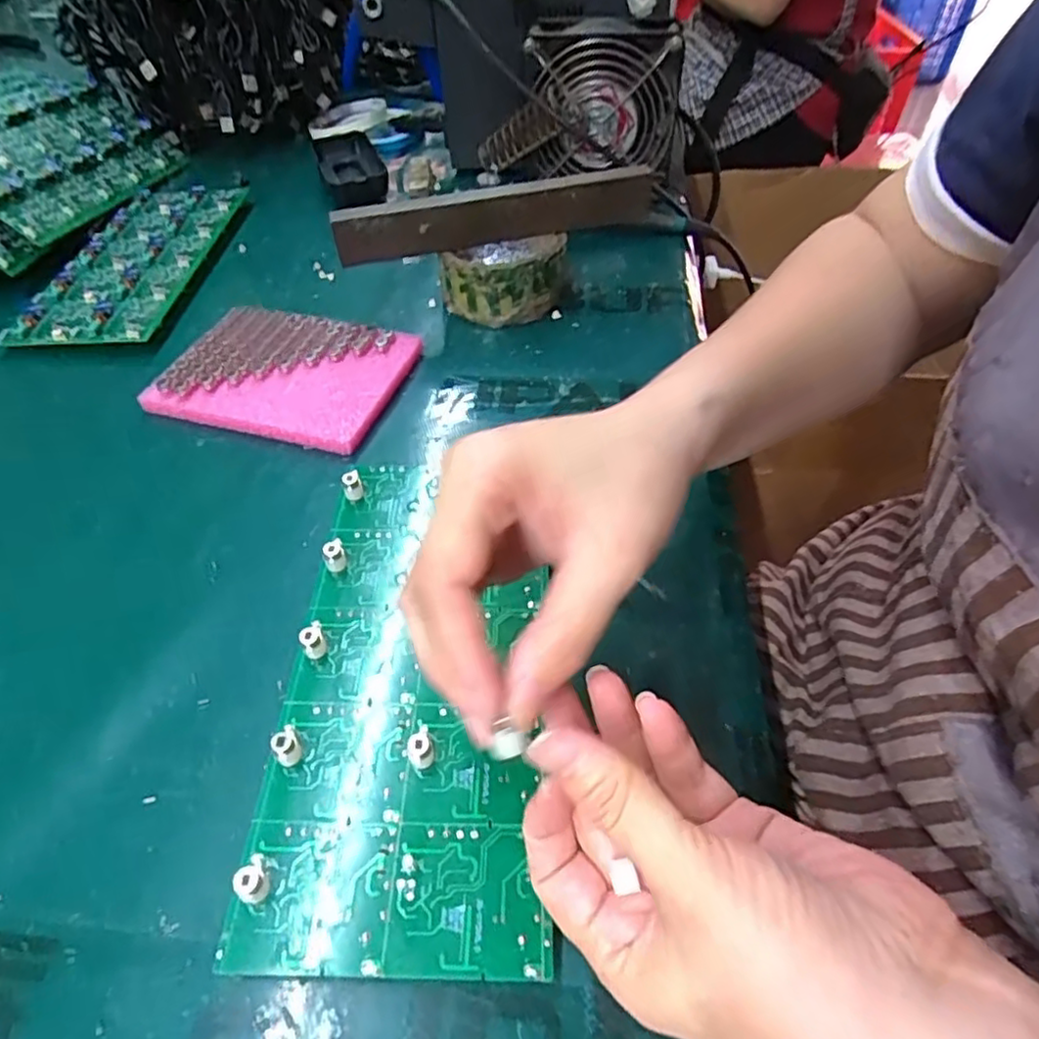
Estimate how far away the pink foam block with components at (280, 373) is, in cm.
41.5
